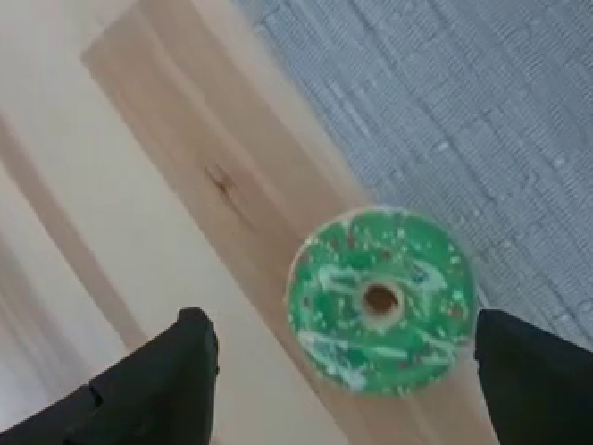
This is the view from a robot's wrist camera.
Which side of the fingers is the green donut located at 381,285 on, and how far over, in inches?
0.5 inches to the right
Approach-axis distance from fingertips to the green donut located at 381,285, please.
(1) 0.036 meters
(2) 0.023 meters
(1) 0.036 meters
